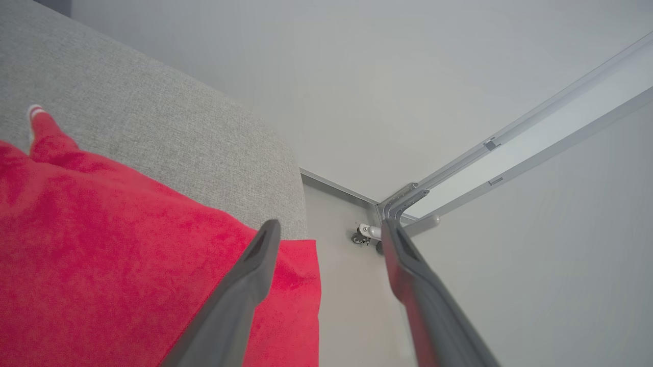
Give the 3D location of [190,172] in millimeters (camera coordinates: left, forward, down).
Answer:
(109, 201, -25)

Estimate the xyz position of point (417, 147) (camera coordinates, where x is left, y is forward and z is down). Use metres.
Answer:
(-0.242, 0.670, -0.153)

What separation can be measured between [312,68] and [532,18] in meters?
0.41

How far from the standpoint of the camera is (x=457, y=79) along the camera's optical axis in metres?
0.53

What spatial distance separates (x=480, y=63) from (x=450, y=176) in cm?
32.6

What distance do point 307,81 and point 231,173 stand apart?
1.186 ft

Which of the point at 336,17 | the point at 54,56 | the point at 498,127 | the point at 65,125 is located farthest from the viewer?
the point at 498,127

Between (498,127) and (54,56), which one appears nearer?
(54,56)

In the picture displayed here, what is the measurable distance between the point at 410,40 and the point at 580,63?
1.279ft

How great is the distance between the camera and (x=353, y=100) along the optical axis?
55.3cm

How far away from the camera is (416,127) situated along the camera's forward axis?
0.62m

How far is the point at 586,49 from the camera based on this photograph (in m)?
0.49

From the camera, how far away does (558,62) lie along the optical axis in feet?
1.67

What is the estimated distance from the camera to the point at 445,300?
0.221 feet

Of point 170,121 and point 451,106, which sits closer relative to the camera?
point 170,121

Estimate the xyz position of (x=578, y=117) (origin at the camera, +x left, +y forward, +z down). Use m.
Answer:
(-0.621, 0.594, -0.214)

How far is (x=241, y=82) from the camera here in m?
0.50

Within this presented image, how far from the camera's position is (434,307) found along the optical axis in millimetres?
66

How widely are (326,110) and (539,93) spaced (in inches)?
19.44

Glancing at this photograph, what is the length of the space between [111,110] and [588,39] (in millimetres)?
789

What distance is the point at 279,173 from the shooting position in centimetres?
28.2

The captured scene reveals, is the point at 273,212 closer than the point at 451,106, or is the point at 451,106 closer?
the point at 273,212

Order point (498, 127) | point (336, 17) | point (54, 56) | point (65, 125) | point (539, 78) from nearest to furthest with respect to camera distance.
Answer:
1. point (65, 125)
2. point (54, 56)
3. point (336, 17)
4. point (539, 78)
5. point (498, 127)
